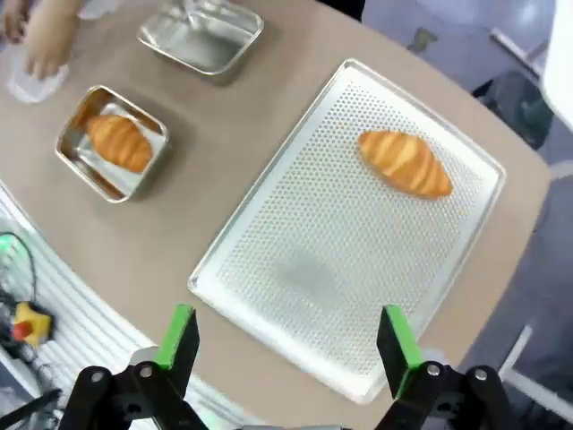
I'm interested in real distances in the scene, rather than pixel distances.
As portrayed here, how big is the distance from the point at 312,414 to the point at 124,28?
0.732 metres

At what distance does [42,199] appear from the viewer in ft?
1.503

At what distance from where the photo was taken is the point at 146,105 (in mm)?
463

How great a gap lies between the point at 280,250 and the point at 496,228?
0.332 m

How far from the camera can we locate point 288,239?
0.436m

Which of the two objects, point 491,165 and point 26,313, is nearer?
point 491,165

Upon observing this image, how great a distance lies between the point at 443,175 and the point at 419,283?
6.04 inches

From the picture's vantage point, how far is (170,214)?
44.6 cm

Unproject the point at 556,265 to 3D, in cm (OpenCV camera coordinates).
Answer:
(138.8, 22.7, 124.6)

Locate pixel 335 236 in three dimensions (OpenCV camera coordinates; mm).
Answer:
(65, 21, 434)

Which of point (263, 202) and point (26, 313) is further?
point (26, 313)

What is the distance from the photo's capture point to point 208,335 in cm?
42.9

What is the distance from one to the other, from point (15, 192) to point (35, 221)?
0.300 feet

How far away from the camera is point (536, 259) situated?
4.123ft

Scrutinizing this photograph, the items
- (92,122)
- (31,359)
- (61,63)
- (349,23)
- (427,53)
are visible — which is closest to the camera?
(61,63)

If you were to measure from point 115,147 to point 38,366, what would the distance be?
2.013 ft

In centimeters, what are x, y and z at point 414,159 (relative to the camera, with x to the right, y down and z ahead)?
(16.2, -7.9, 38.9)

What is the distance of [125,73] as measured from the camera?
0.471 metres

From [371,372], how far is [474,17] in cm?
191.3

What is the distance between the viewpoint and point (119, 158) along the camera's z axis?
419 millimetres

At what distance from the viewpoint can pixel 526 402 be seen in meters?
1.195

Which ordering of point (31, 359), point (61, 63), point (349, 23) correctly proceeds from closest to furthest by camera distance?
1. point (61, 63)
2. point (349, 23)
3. point (31, 359)

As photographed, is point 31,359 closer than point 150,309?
No
